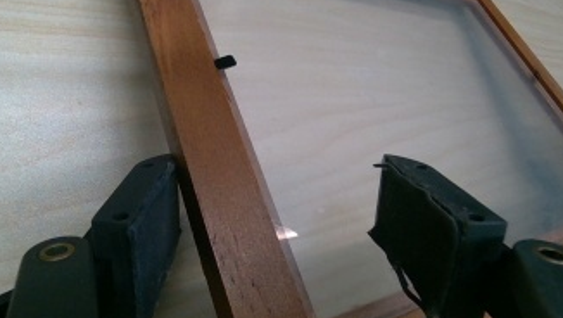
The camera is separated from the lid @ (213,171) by 7.9 cm.
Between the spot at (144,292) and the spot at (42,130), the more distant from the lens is the spot at (42,130).
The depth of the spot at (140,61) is 13.2 cm.
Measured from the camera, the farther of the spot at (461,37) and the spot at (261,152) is the spot at (461,37).
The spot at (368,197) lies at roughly 16.9 cm from the camera.
